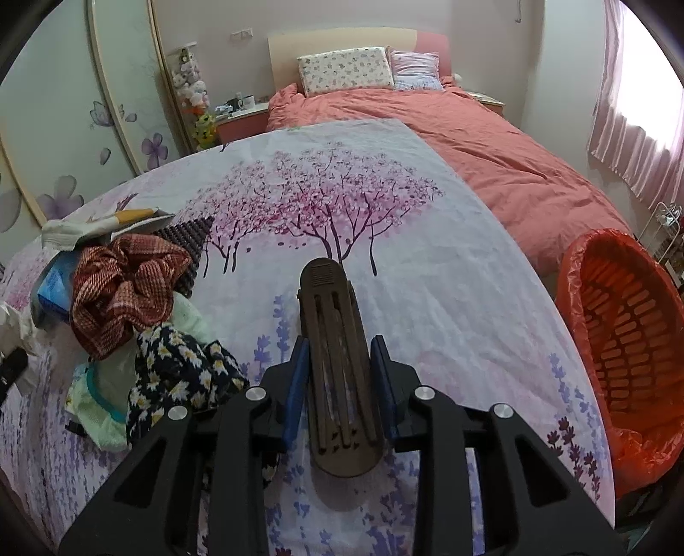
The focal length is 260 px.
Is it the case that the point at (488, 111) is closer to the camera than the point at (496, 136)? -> no
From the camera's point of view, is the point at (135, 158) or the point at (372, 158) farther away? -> the point at (135, 158)
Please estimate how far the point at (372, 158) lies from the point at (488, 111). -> 164.4 centimeters
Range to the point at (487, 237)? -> 17.1 centimeters
